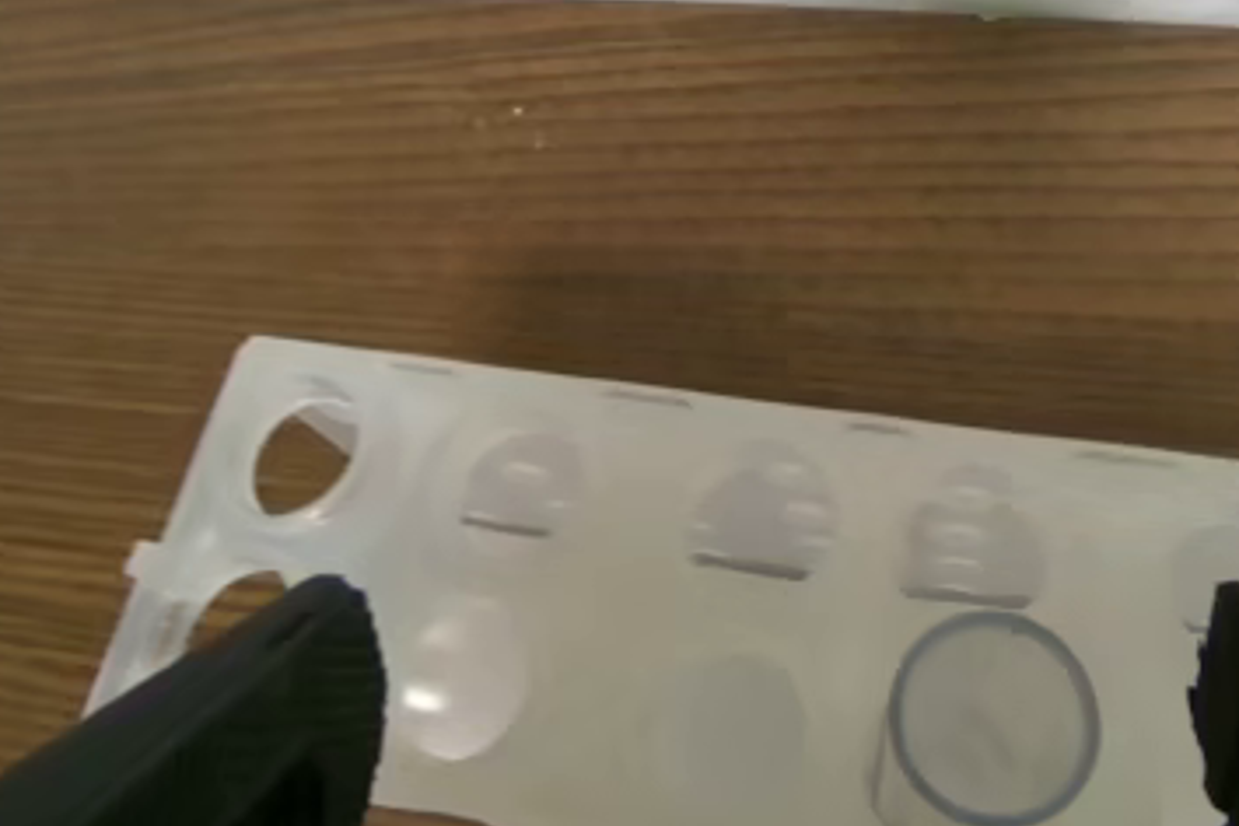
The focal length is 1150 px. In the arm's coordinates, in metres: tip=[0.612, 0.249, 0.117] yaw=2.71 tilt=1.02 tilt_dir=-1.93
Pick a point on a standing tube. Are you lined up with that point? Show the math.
Standing tube: pixel (988, 719)
Going straight down, the gripper lands at: (822, 729)
Error right in the image: about 0.019 m
Error up in the image: about 0.001 m
Image right, in the arm's axes = (cos(yaw), sin(yaw)) = (cos(2.71), sin(2.71)) = (-0.908, 0.418)
Image up, in the arm's axes = (-sin(yaw), cos(yaw)) = (-0.418, -0.908)
Move = error right * image right + error up * image up = 0.019 * (-0.908, 0.418) + 0.001 * (-0.418, -0.908) = (-0.018, 0.007) m
Target = tip + move = (0.612, 0.249) + (-0.018, 0.007) = (0.594, 0.256) m
Length of the move = sqrt((-0.018)^2 + 0.007^2) = 0.019 m
Lined up (within 0.02 m)? 0.019 < 0.02, so yes
